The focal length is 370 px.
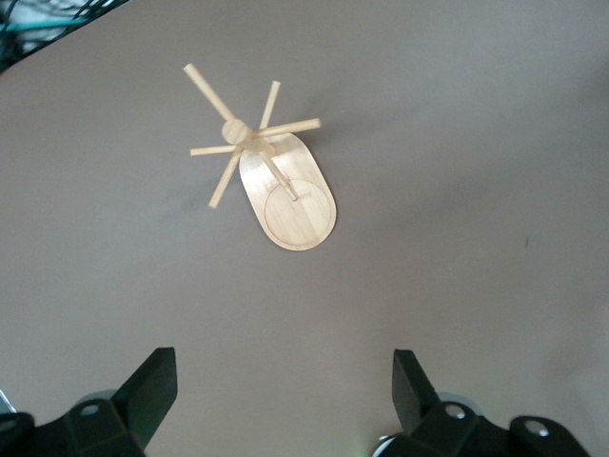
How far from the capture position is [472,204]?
667mm

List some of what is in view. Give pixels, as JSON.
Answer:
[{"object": "rack", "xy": [271, 171]}]

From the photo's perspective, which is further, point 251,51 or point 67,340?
point 67,340

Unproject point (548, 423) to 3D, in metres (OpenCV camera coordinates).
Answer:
(0.064, 0.051, 0.097)

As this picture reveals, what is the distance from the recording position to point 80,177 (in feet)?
2.188

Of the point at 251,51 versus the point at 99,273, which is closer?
the point at 251,51

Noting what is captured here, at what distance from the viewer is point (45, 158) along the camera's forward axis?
662 millimetres

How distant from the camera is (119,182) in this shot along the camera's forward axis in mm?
668

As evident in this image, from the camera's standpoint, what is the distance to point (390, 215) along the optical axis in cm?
67.1

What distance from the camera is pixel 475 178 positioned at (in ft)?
2.164

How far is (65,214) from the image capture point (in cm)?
67.7

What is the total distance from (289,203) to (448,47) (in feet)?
1.257

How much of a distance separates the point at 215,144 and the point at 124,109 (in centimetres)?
17.2

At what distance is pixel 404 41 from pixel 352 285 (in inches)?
17.26

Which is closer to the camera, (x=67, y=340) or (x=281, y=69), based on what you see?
(x=281, y=69)

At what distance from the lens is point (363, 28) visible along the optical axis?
625 millimetres

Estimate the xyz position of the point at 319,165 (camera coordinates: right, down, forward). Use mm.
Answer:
(21, -120, 660)

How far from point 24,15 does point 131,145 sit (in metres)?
0.272
